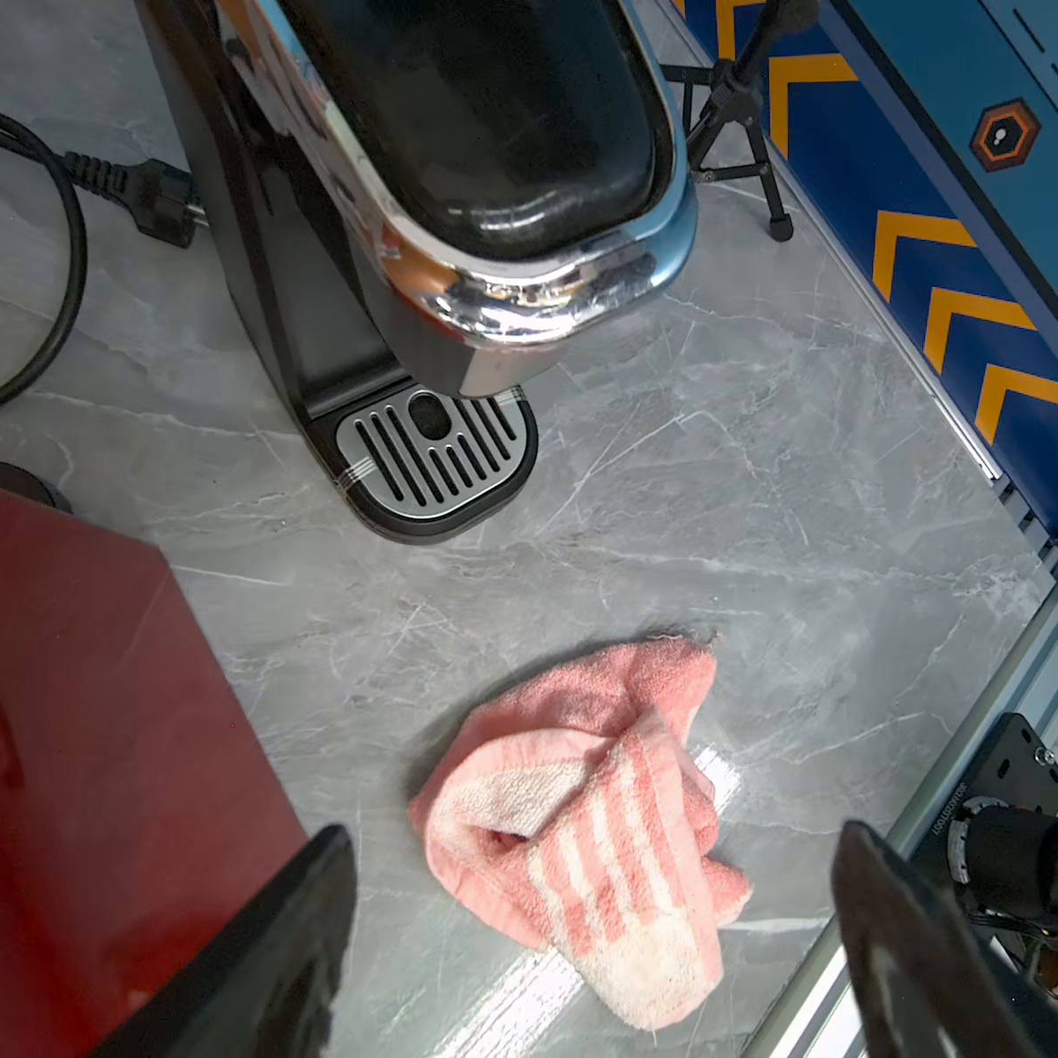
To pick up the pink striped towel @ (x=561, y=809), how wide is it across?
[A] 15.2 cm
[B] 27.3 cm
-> A
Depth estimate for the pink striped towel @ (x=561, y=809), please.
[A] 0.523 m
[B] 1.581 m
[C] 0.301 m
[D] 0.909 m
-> C
